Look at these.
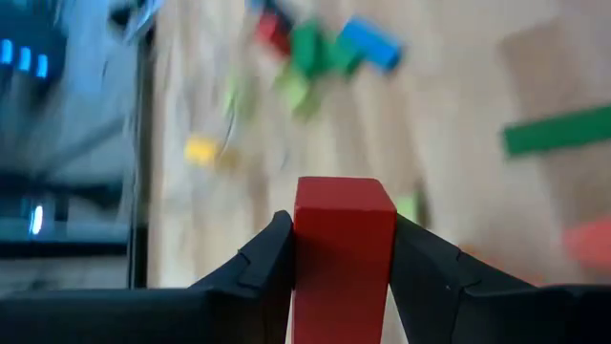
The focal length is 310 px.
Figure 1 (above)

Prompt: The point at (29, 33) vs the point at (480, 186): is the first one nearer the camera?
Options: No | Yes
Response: No

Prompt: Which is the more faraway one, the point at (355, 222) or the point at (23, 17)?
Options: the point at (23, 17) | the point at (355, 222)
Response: the point at (23, 17)

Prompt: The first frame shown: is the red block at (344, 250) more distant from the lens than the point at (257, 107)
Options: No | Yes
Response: No

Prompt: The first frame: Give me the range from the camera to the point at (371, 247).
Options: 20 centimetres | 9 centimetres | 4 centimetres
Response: 9 centimetres

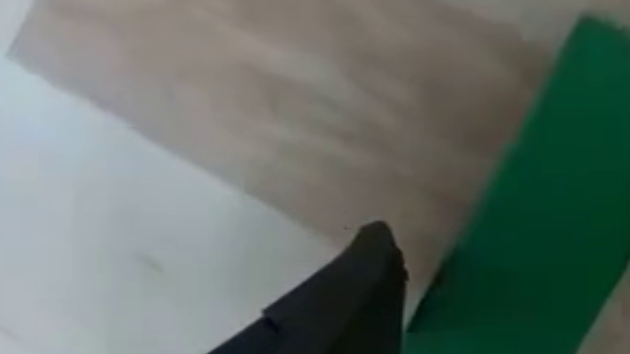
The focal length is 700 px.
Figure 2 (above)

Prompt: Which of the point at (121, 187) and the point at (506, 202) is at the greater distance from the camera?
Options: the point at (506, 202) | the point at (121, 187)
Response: the point at (121, 187)

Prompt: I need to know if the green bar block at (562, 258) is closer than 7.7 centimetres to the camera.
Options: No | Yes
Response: No

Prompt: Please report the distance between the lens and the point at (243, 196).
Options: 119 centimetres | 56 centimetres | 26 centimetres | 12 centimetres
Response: 12 centimetres

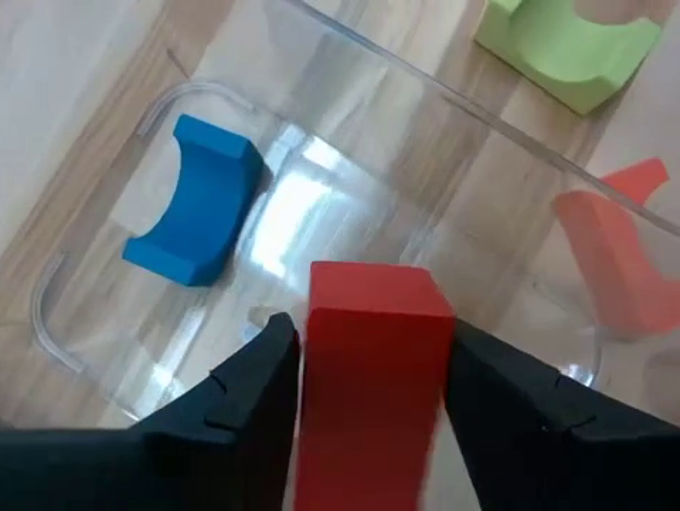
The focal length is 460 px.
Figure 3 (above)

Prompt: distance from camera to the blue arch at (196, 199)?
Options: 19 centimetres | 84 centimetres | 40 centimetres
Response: 19 centimetres

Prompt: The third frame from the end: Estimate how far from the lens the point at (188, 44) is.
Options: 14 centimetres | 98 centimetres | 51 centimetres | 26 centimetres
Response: 51 centimetres

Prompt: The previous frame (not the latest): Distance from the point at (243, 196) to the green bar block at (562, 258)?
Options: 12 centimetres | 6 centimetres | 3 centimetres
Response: 6 centimetres

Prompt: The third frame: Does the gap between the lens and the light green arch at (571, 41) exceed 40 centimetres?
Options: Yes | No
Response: No

